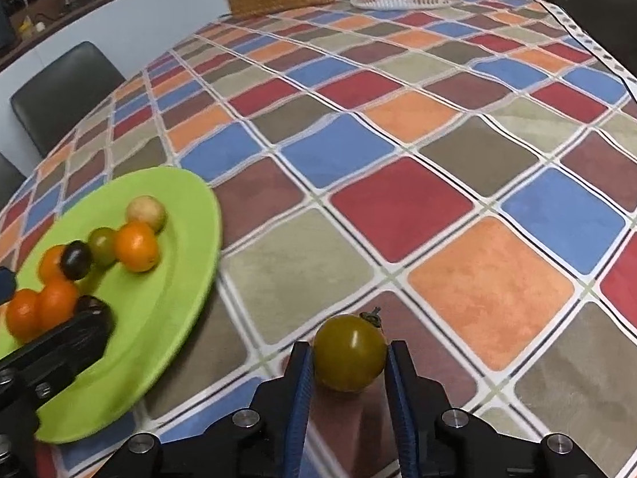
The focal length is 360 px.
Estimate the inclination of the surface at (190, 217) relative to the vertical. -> 74°
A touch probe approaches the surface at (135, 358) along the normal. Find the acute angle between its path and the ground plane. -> 69°
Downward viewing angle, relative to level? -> 47°
